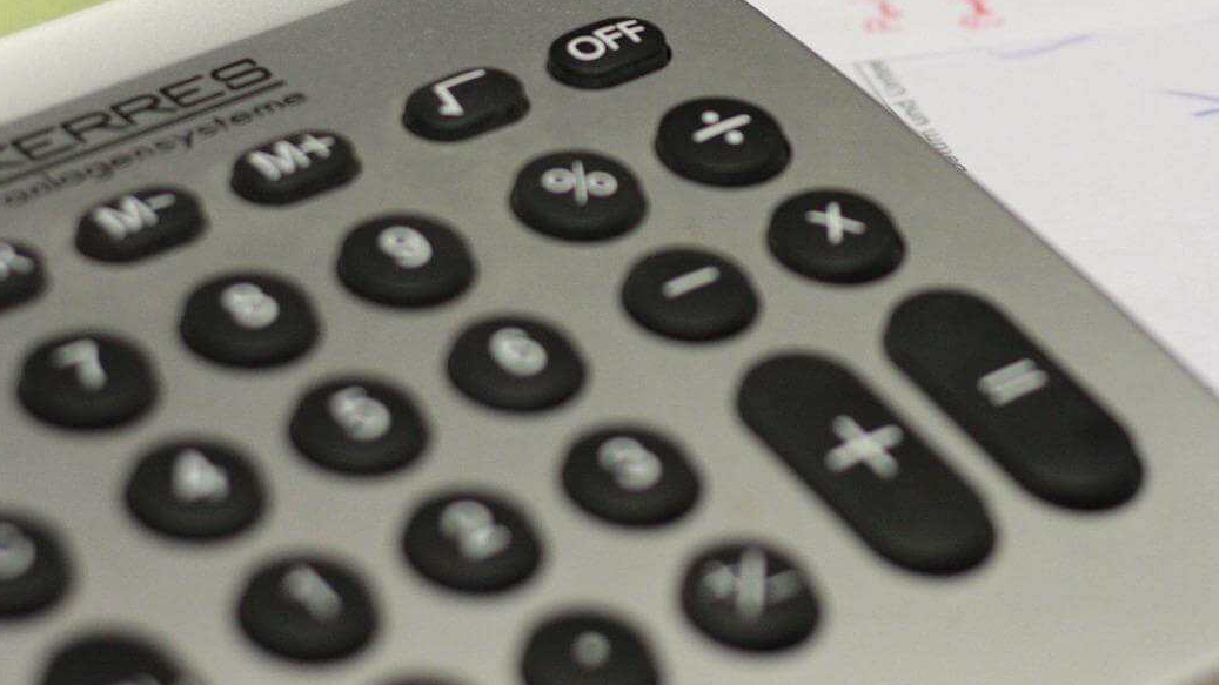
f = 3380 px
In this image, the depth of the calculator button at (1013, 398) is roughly 252 millimeters.
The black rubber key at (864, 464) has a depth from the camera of 247 millimeters.
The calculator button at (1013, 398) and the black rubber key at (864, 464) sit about 13 millimeters from each other.
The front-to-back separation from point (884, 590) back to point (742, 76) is 41 millimeters.
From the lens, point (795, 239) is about 265 millimeters away.
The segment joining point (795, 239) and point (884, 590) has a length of 35 millimeters.
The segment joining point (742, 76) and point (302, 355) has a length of 48 millimeters.
